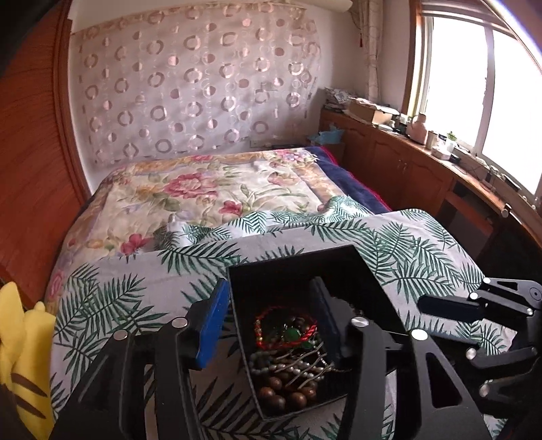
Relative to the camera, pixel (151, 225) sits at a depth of 0.695 m.
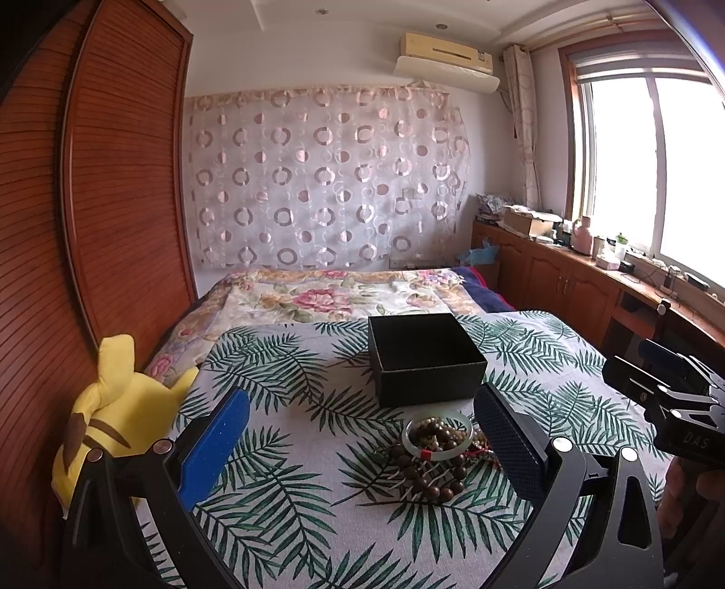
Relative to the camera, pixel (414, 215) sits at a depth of 2.151 m.
